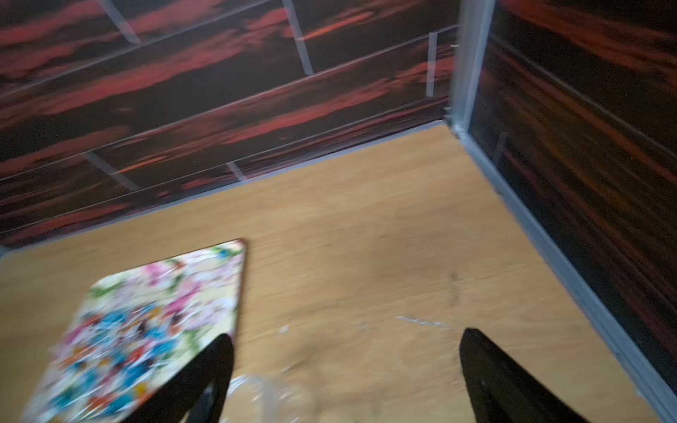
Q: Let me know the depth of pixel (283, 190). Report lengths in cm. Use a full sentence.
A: From where the picture was taken, pixel (283, 190) is about 48.2 cm away.
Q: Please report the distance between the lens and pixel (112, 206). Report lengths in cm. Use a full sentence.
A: As far as I can tell, pixel (112, 206) is 54.8 cm from the camera.
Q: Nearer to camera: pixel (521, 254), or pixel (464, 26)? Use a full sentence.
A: Looking at pixel (521, 254) and pixel (464, 26), what sits nearer the lens is pixel (521, 254).
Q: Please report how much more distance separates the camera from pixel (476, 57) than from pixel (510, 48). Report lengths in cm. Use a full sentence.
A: Pixel (476, 57) is farther from the camera than pixel (510, 48) by 5.9 cm.
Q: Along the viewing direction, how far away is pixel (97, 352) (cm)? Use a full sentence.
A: As far as I can tell, pixel (97, 352) is 36.4 cm from the camera.
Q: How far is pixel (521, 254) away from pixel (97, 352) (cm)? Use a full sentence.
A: Going straight from pixel (521, 254) to pixel (97, 352) covers 63.2 cm.
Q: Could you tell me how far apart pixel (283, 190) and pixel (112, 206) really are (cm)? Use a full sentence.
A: Pixel (283, 190) and pixel (112, 206) sit about 42.1 cm from each other.
